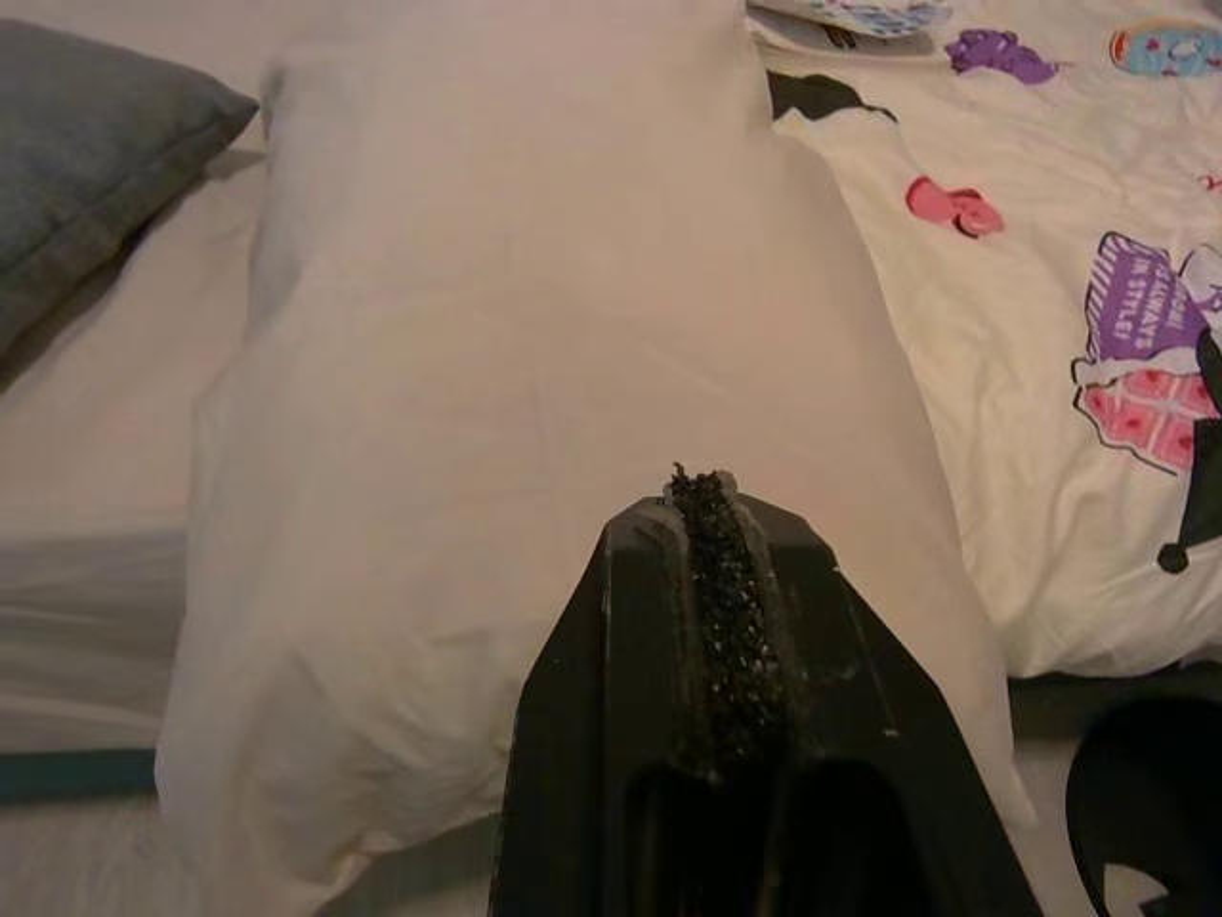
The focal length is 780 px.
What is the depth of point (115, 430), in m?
0.46
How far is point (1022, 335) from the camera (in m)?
0.49
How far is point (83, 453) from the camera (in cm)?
45.2
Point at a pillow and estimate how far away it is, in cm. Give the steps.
Pixel: (554, 272)
Edges: (196, 477), (913, 381)
Span in pixels = √((913 - 196)² + (477 - 381)²) = 723 px
True span ≈ 34.6 cm
Distance = focal length · true span / span in pixels = 780 · 34.6 / 723 = 37.3 cm
